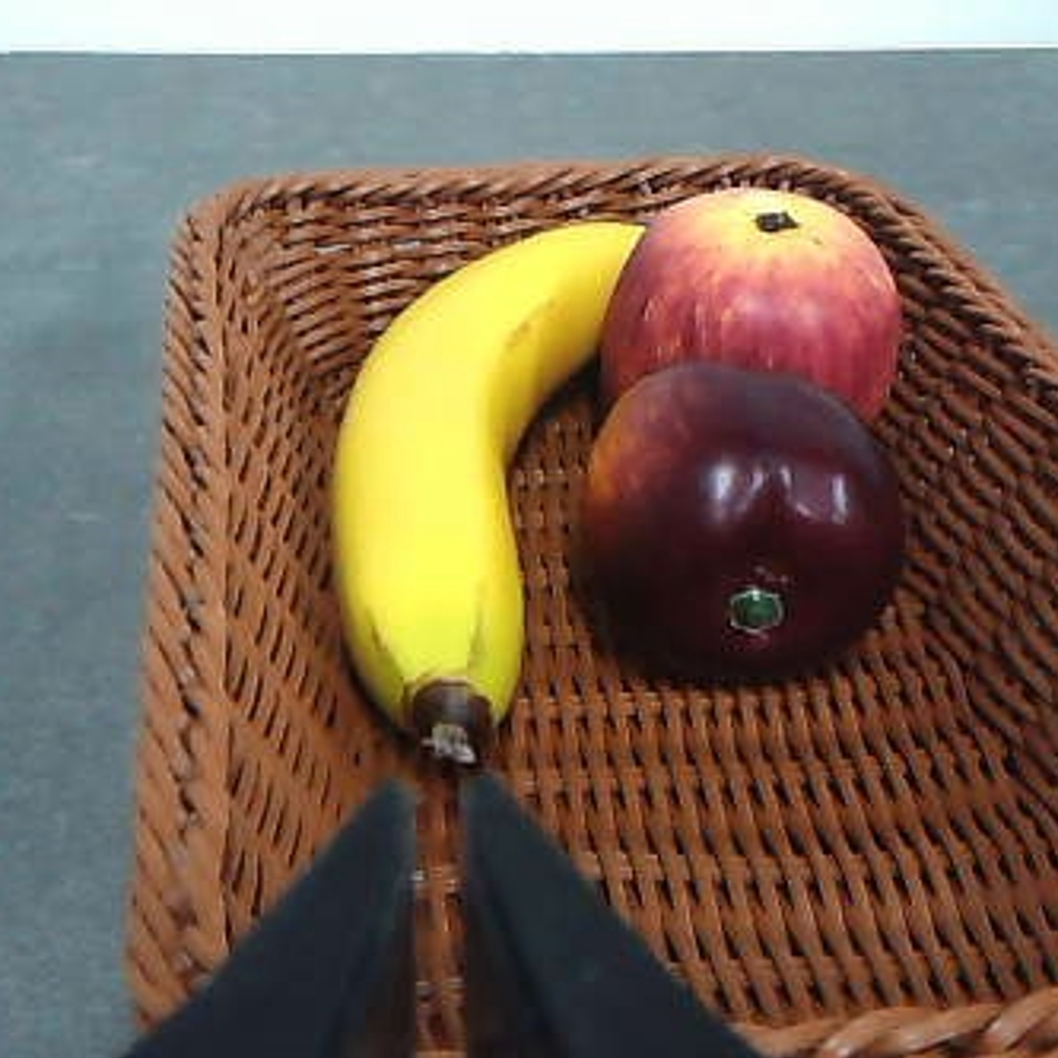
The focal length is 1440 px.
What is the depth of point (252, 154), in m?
0.588
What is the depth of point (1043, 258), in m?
0.514
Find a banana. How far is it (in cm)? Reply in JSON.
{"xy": [455, 379], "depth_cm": 32.5}
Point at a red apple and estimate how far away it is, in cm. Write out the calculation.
Location: (767, 281)
Edges: (613, 293), (899, 307)
Size in the image = √((899 − 613)² + (307 − 293)²) = 286 px
Real size ≈ 6.5 cm
Distance = focal length × real size / size in the image = 1440 × 6.5 / 286 = 32.7 cm
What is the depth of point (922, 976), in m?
0.240
